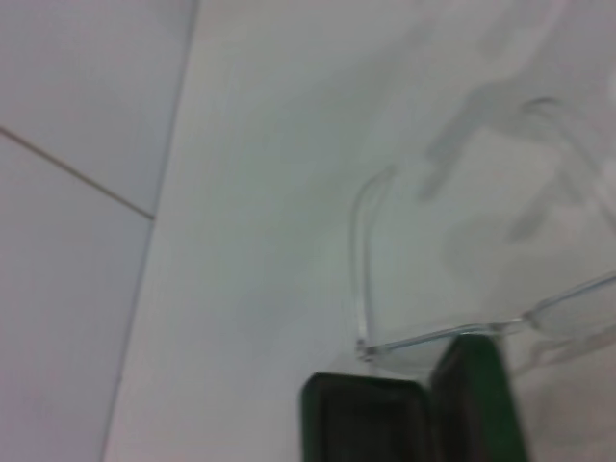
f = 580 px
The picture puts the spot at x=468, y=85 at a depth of 365 millimetres.
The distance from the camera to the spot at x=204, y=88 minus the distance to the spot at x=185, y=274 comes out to 101 millimetres.
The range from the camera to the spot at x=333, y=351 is 339 millimetres.
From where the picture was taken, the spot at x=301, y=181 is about 418 millimetres away.
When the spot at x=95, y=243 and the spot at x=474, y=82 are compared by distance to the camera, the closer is the spot at x=474, y=82.
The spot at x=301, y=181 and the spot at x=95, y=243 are 165 millimetres apart.
